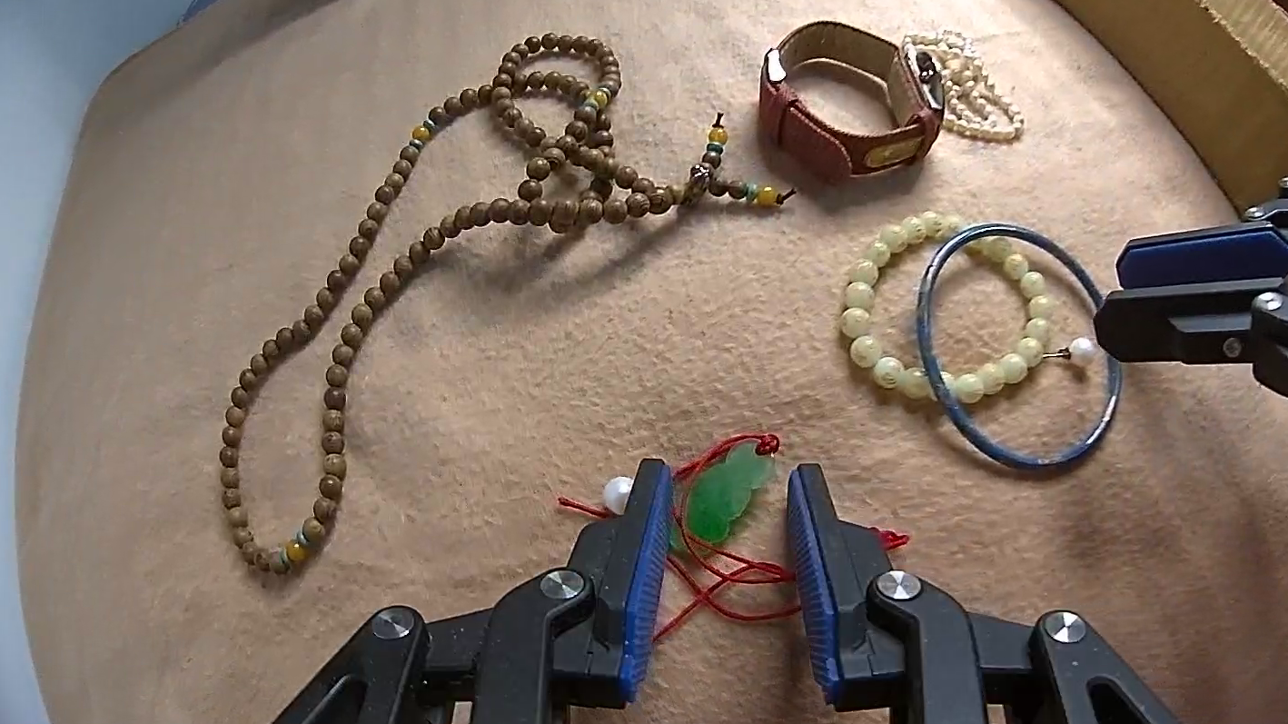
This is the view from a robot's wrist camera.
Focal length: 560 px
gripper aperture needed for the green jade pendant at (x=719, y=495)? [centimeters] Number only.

1.3

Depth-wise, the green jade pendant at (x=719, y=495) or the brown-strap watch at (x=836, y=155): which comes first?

green jade pendant

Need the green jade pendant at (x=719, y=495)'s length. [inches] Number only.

1.0

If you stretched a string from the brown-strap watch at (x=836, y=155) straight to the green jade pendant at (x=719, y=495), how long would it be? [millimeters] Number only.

98

